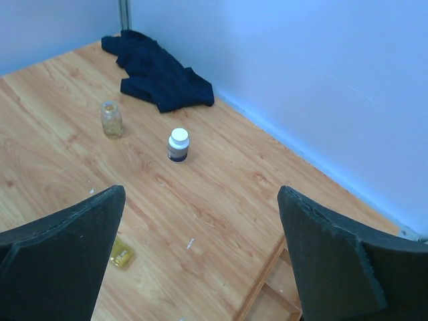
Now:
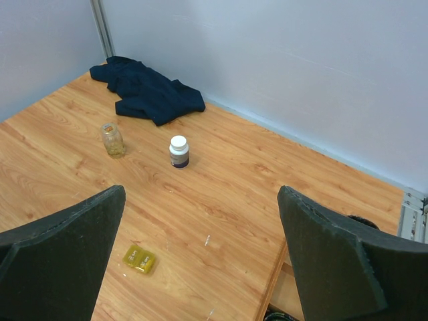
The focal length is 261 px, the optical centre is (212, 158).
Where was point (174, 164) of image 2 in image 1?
[171, 157]
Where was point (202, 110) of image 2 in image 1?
[210, 105]
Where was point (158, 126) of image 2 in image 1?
[161, 112]
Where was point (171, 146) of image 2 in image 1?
[171, 138]
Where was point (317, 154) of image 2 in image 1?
[319, 173]
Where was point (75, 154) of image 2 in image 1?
[70, 126]
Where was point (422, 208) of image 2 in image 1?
hidden
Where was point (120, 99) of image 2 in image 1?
[128, 76]
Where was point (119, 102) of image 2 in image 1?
[126, 80]
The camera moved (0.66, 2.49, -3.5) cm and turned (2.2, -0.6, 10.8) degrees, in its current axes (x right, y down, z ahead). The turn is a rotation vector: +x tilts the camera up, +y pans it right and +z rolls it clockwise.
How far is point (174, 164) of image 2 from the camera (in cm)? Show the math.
In image 1: (171, 157)
Lens distortion: small
With the camera's turn undone = (171, 157) rotated by (-2.2, 0.6, -10.8) degrees = (175, 174)
Shift in y = 174 - 164 = 10 px
Pixels from centre = 174 - 158 = 16 px
Depth = (focal length × move down - pixels from centre × move ahead) / shift = (261 × 2.49 - 16 × (-3.5)) / 10 = (649.89 - (-56)) / 10 = 705.89 / 10 = 70.6 cm
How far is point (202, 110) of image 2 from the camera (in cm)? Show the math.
In image 1: (210, 105)
Lens distortion: small
With the camera's turn undone = (210, 105) rotated by (-2.2, 0.6, -10.8) degrees = (204, 116)
Shift in y = 116 - 110 = 6 px, too small to triangulate
Depth by eye ≈ 85.8 cm
